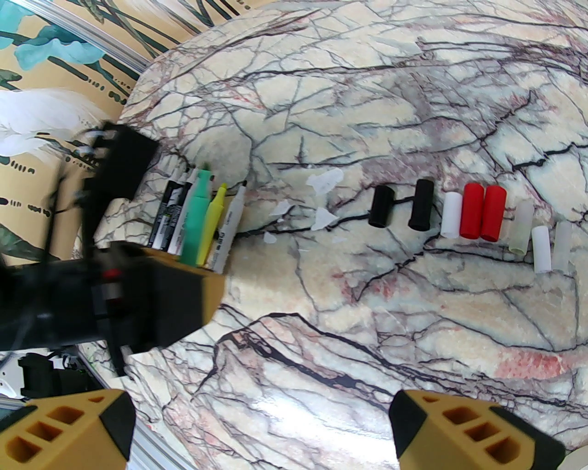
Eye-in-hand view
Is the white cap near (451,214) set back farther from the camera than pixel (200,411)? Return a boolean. false
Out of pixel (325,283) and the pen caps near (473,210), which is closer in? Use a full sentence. The nearer to the camera, of pixel (325,283) and the pen caps near (473,210), is the pen caps near (473,210).
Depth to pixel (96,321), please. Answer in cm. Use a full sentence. From the viewpoint of this photo, pixel (96,321) is 16 cm away.
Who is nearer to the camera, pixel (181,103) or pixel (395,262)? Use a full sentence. The nearer to the camera, of pixel (181,103) and pixel (395,262), is pixel (395,262).
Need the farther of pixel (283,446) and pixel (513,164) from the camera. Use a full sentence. Of pixel (283,446) and pixel (513,164), the one farther from the camera is pixel (283,446).
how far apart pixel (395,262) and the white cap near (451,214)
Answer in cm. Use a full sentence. As the crow flies, pixel (395,262) to the white cap near (451,214) is 6 cm.
